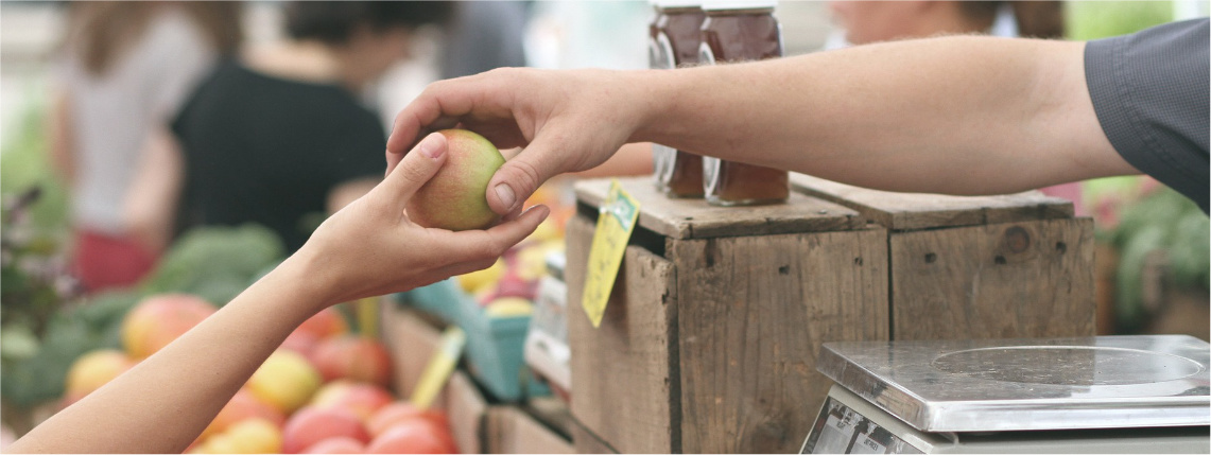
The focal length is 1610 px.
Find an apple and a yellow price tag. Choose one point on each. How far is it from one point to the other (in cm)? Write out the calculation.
Apple: pixel (460, 186), depth ≈ 117.1 cm
Yellow price tag: pixel (608, 249), depth ≈ 129.6 cm
Offset across the image ≈ 11.9 cm
Depth offset = 129.6 - 117.1 = 12.5 cm
Distance = sqrt(offset across the image^2 + depth offset^2) = sqrt(11.9^2 + 12.5^2) = 17.3 cm
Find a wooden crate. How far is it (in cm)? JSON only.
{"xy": [978, 262], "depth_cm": 125.0}
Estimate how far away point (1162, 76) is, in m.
1.219
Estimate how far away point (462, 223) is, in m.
1.184
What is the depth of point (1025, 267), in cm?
125.5
